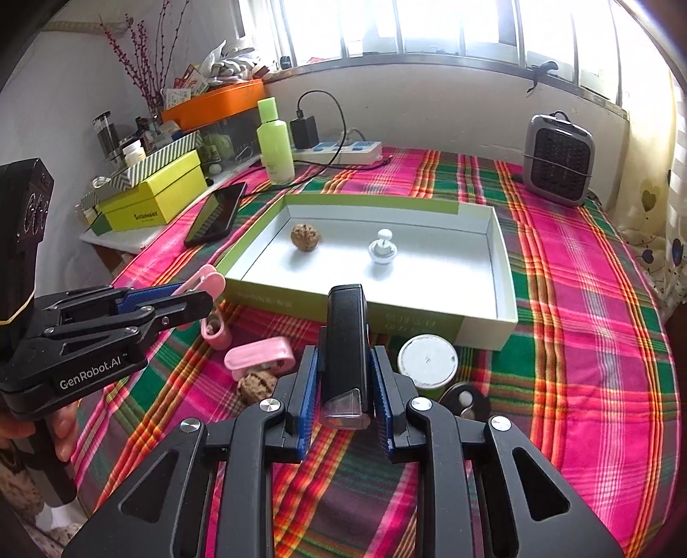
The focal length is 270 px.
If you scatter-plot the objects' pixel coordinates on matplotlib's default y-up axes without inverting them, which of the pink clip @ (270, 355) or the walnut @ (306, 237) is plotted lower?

the walnut

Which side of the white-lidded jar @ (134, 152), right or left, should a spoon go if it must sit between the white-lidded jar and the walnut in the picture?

right

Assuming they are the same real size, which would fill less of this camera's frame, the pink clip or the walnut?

the walnut

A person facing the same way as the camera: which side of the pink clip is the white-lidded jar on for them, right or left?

left

